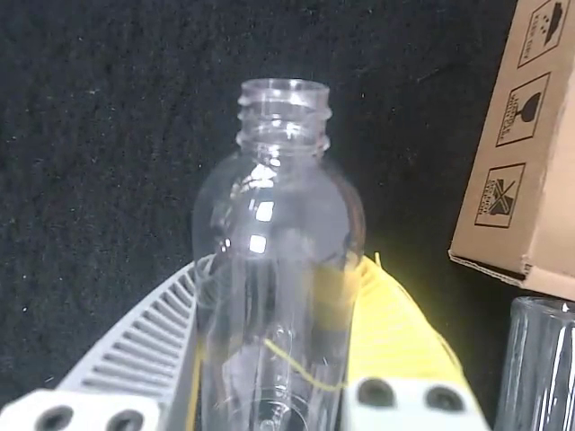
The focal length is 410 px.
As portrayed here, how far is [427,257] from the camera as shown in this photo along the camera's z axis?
7.11 inches

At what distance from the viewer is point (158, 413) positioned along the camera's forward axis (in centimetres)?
9.6

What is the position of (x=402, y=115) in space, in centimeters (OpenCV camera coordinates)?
(5.6, -4.3, 18.3)

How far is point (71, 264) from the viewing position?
0.178m

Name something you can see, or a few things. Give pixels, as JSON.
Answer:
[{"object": "uncapped bottle", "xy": [279, 207]}]

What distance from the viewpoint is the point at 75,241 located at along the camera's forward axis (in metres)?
0.178

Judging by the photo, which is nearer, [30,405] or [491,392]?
[30,405]

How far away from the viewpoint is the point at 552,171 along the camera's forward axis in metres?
0.130

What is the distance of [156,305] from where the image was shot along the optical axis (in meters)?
0.133

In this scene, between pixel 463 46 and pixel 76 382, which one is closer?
pixel 76 382

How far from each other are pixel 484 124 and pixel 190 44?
137 millimetres

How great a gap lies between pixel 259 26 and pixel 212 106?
0.042 meters

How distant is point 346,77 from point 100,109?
110 mm

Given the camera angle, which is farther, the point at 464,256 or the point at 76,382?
the point at 464,256

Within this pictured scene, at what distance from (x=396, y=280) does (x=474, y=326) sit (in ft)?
0.129

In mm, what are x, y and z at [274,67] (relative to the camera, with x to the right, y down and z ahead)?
(-2, -64, 183)

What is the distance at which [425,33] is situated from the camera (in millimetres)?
184

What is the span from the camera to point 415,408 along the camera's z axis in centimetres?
9.6
